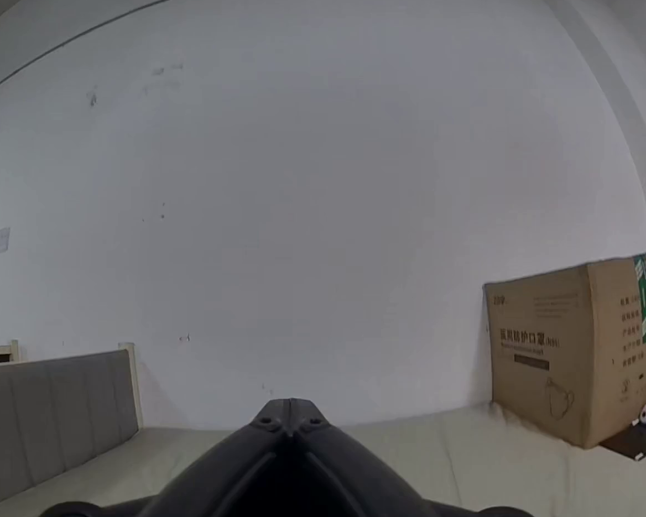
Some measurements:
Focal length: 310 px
Is the camera more than 2 ft away from the surface at [430, 319]? Return a boolean.
True

Could you estimate how far the surface at [284, 145] is from the camera? Report lengths in feet. Tell me briefly.
About 4.3 ft.

Tell me the distance from the camera to the surface at [36, 124]. Report lengths in feet. Tell me briefly.
Approximately 4.6 ft.

Distance of the surface at [292, 97] from the lens? Report lengths in feet. Answer in a sentence.
It's roughly 4.5 ft from the lens.

Tell me which of the surface at [47, 100] and the surface at [236, 405] is more distant from the lens. Answer in a sentence.
The surface at [47, 100] is further away.

